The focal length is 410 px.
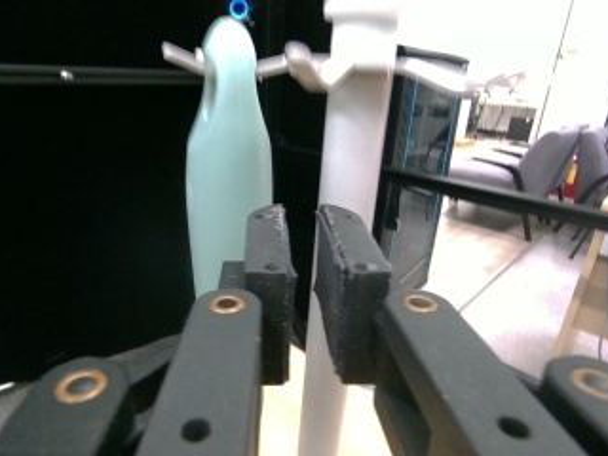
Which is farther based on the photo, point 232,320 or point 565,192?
point 565,192

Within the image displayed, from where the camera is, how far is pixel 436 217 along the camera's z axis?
6.754 ft

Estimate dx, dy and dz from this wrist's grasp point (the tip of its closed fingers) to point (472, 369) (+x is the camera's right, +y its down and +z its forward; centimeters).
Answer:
(2.3, 1.2, -5.2)

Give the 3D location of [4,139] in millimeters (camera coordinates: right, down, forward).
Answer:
(-691, -204, 899)

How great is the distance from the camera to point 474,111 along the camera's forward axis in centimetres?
452.3

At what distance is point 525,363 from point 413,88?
117.1cm

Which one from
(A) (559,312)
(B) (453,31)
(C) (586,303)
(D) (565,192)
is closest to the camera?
(C) (586,303)

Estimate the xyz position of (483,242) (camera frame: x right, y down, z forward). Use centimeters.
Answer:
(121.0, 9.6, 287.7)

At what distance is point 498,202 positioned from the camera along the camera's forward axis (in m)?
1.015

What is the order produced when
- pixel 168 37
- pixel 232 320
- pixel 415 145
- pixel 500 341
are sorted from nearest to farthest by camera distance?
pixel 232 320 → pixel 168 37 → pixel 415 145 → pixel 500 341

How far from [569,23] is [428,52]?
3042mm

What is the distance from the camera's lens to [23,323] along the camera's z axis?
1059 mm

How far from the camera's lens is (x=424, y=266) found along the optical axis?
7.142 feet

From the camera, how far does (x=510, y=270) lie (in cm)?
249.3

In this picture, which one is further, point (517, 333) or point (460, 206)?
point (460, 206)

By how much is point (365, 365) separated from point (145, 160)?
3.931 feet

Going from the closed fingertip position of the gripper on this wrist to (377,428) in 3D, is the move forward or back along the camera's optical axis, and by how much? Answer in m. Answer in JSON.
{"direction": "forward", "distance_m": 0.395}

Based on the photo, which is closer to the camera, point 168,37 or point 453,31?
point 168,37

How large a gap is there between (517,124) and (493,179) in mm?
1703

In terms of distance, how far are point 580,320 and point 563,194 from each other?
8.406 feet

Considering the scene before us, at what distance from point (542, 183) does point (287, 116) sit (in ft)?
7.743

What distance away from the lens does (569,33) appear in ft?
11.880

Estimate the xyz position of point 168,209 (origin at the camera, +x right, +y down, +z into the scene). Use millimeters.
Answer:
(-428, -57, 1269)

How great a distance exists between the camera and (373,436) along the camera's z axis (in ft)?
1.633

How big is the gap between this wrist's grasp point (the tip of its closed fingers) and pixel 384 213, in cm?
143.0

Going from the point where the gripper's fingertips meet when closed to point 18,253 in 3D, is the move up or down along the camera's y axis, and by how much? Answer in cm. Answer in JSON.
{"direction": "down", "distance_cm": 5.7}

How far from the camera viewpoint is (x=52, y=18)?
0.884 m
